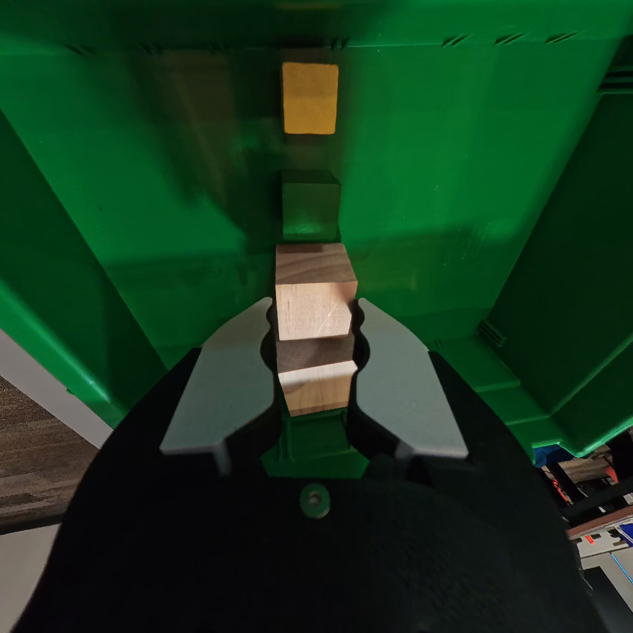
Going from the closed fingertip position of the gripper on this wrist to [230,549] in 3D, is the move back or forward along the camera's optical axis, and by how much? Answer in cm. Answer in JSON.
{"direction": "back", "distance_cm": 10.2}

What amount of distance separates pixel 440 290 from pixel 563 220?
0.077m

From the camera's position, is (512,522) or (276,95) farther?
(276,95)

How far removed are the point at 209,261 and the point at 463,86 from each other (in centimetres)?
15.0

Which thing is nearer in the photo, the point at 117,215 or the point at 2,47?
the point at 2,47

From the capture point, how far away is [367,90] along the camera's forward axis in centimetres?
11.4

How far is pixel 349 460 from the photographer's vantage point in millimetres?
169

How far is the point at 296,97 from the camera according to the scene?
0.315 ft

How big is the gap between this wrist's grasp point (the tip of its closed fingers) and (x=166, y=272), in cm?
8.8

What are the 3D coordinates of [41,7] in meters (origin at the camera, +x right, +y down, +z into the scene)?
(-0.076, -0.086, 0.074)

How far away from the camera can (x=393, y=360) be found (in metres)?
0.090

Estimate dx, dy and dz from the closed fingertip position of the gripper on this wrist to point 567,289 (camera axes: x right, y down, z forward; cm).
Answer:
(15.1, -0.9, 1.3)

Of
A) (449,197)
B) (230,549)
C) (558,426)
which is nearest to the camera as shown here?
(230,549)

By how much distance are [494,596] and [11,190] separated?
0.181m

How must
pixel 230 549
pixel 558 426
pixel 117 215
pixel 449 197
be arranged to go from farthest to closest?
pixel 558 426 > pixel 449 197 > pixel 117 215 > pixel 230 549

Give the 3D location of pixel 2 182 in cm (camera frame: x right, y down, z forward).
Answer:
(-11.7, -5.0, 9.9)

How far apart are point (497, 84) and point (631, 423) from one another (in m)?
0.185

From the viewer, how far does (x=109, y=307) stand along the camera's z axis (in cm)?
14.8

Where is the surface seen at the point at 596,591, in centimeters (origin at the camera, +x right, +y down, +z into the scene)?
(407.6, 400.0, 386.5)

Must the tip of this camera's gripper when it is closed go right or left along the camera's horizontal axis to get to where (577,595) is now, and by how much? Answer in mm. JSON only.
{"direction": "right", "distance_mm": 43}

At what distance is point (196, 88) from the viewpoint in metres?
0.105

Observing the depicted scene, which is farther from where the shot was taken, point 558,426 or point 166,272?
point 558,426

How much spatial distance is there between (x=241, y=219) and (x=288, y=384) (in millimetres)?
95

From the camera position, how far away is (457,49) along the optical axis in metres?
0.109

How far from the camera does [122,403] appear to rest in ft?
0.505

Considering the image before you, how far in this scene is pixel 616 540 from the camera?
360.1 centimetres

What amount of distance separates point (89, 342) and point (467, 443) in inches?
6.56
